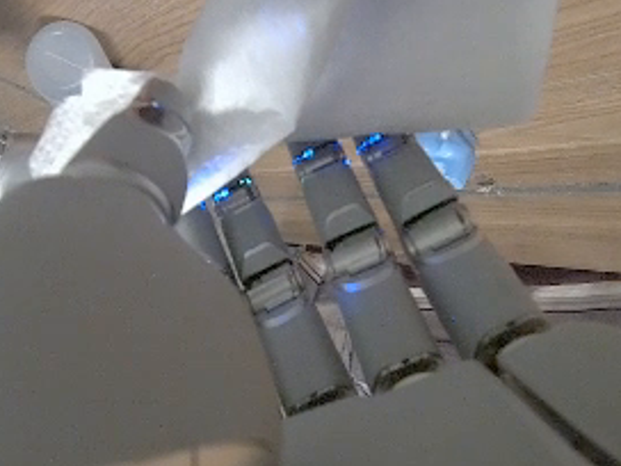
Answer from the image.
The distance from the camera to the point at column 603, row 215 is 506 mm.
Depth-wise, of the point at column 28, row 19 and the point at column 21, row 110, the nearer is the point at column 28, row 19.
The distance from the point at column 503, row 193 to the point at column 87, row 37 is 389 mm.
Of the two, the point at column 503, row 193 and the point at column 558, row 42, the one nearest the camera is the point at column 558, row 42.
